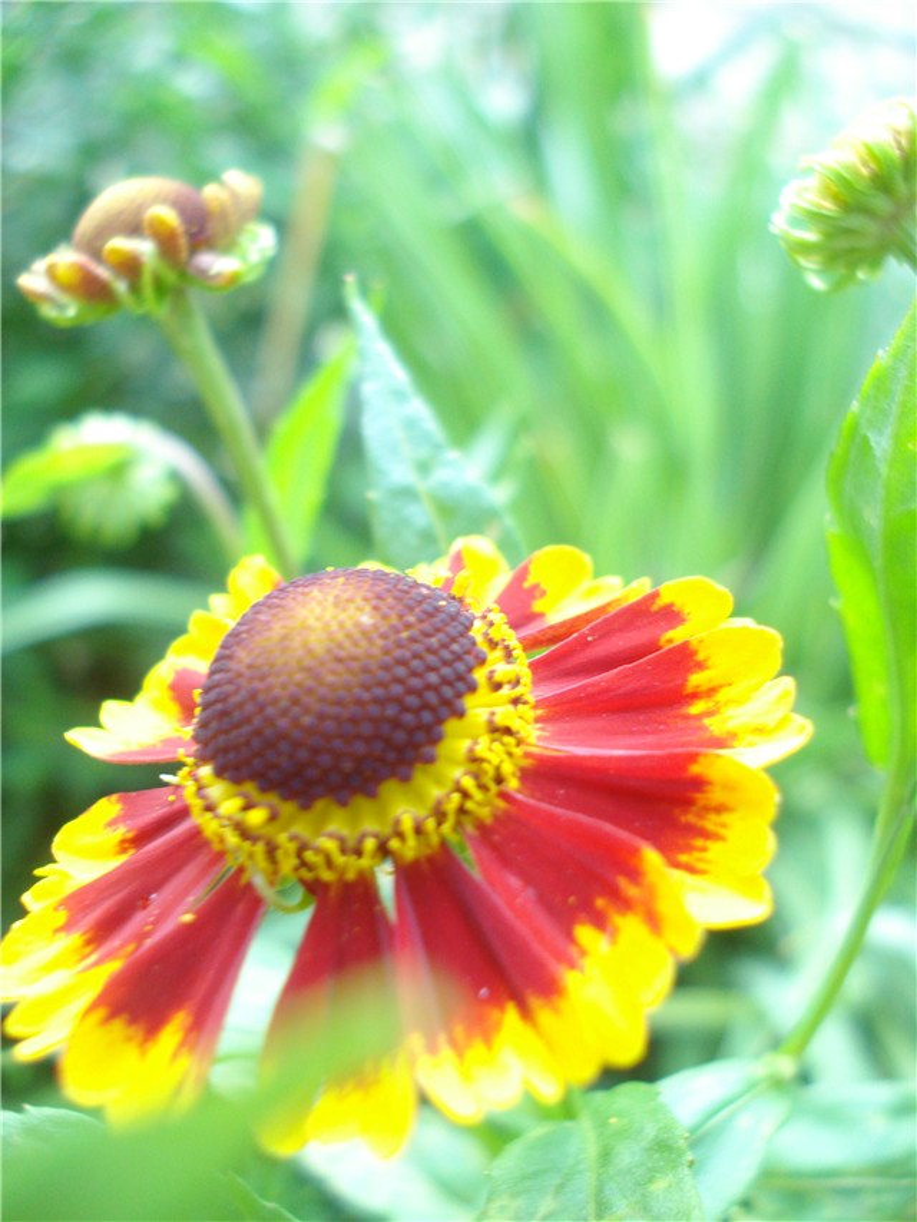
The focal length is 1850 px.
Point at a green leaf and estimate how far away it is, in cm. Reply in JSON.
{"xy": [411, 462], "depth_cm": 14.0}
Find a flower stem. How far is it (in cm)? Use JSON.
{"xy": [227, 414], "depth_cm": 14.7}
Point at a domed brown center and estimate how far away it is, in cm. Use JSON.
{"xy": [335, 684], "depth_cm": 11.1}
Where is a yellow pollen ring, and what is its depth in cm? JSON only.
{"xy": [394, 802], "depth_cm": 11.4}
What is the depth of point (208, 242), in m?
0.142
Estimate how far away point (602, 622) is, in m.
0.124
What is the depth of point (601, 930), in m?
0.107
